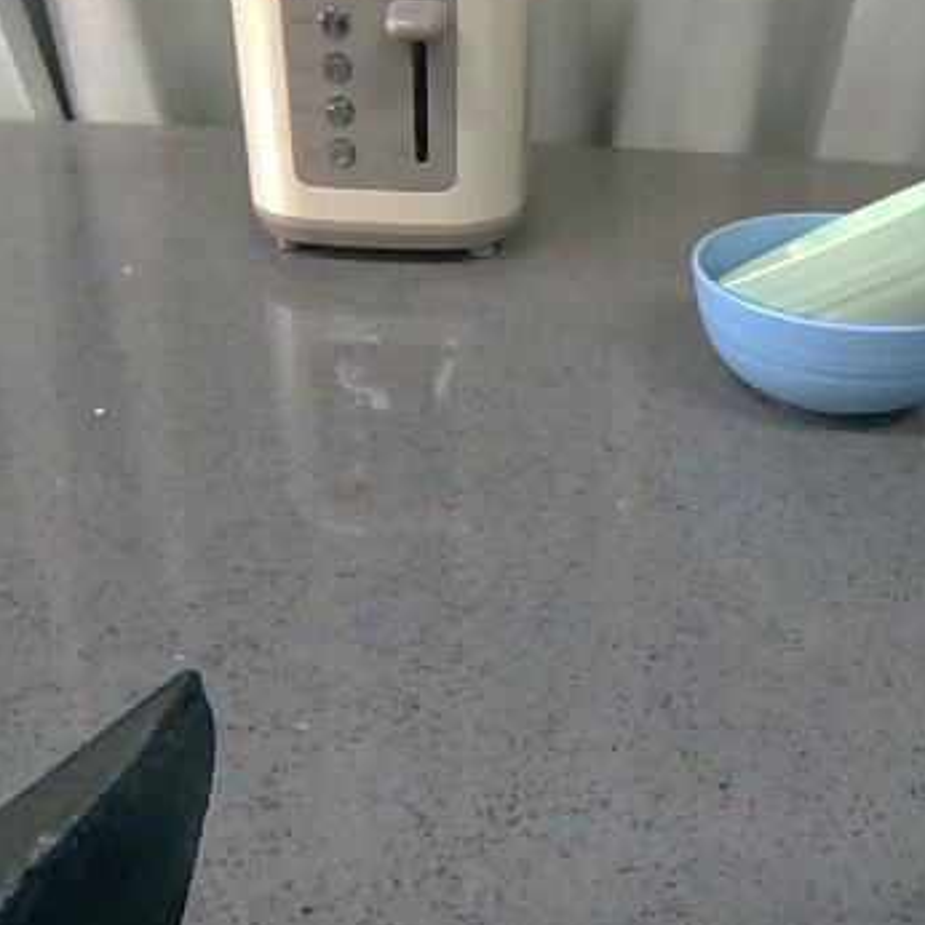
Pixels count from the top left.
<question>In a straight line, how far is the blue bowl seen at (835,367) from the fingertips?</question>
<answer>roughly 33.4 cm</answer>
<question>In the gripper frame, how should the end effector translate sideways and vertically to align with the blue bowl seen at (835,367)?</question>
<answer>right: 10.3 cm, down: 9.6 cm</answer>
